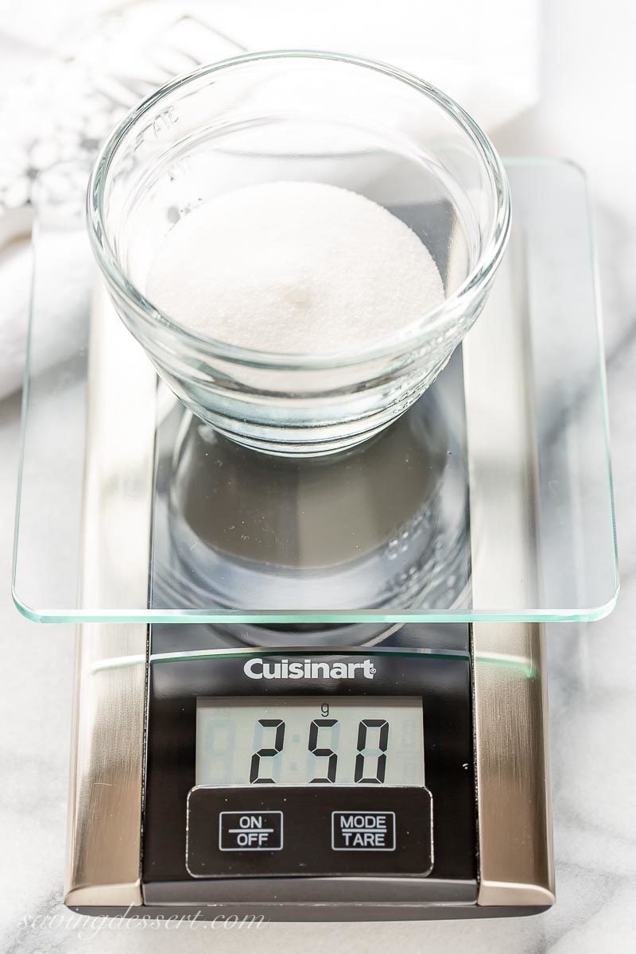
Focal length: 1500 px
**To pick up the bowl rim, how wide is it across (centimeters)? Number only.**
11.0

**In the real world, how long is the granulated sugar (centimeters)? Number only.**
8.2

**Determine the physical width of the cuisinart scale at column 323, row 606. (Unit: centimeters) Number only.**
17.9

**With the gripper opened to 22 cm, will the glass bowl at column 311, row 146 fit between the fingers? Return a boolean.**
True

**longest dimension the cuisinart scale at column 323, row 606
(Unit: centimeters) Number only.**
25.6

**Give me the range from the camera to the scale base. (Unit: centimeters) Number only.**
45.4

